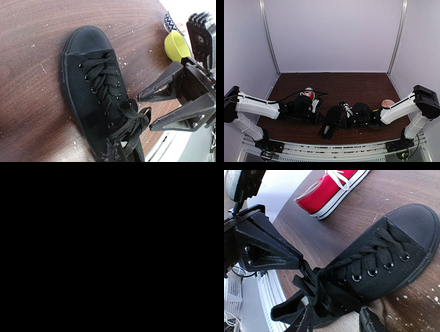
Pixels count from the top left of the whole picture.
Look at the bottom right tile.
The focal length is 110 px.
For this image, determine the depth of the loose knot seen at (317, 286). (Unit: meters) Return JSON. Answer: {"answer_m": 0.108}
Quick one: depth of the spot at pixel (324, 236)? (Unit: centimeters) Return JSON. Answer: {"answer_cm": 23.3}
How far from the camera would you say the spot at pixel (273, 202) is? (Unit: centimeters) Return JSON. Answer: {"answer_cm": 50.1}
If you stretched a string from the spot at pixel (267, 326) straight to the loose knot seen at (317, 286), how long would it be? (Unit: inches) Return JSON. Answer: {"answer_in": 11.3}
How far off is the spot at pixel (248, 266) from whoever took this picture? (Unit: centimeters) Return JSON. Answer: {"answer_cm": 11.2}
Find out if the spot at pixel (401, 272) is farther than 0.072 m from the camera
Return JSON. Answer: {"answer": true}
